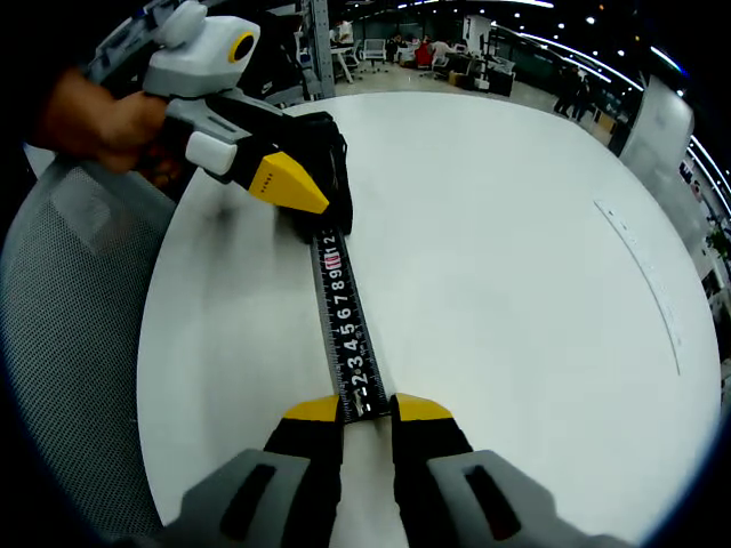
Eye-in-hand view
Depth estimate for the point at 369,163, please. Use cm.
Roughly 25 centimetres from the viewpoint.
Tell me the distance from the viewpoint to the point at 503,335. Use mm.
Looks like 144 millimetres.
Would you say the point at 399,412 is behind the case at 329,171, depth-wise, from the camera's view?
No.
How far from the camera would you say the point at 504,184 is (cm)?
The camera is 23 centimetres from the point at 504,184.
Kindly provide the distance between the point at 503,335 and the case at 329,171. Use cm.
That's roughly 16 centimetres.
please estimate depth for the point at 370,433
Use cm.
Roughly 12 centimetres.
